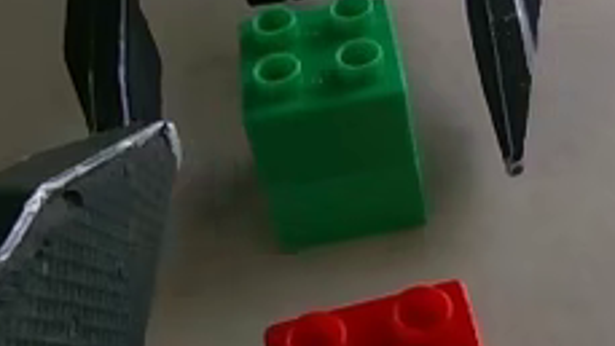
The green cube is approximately 3 centimetres in width.
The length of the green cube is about 5 centimetres.
